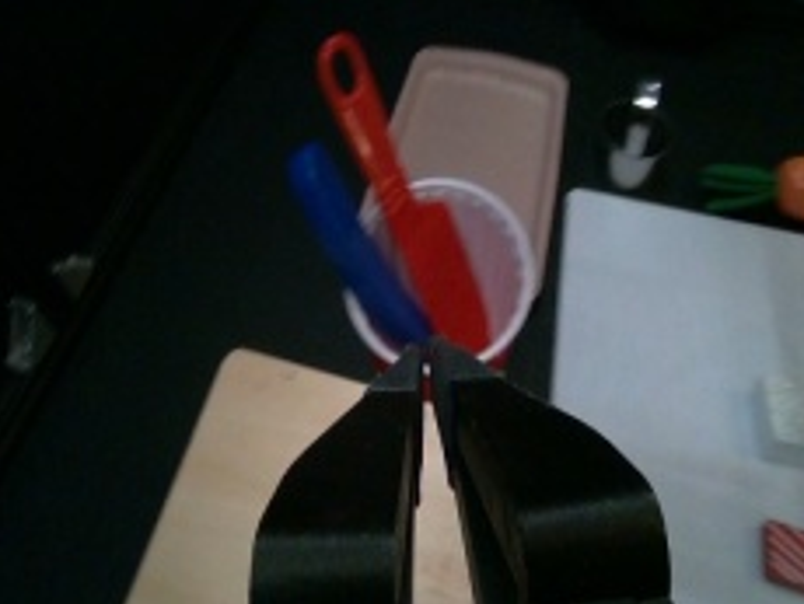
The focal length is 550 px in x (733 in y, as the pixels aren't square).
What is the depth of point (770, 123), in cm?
51.1
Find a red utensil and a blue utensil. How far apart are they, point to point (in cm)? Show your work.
Red utensil: at (428, 235), depth ≈ 34.1 cm
Blue utensil: at (319, 183), depth ≈ 27.5 cm
Gap across the image ≈ 5.8 cm
Depth gap = 34.1 − 27.5 = 6.6 cm
Straight-line distance = √(gap across the image² + depth gap²) = √(5.8² + 6.6²) = 8.8 cm
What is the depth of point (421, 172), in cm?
49.7
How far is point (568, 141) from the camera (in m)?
0.51
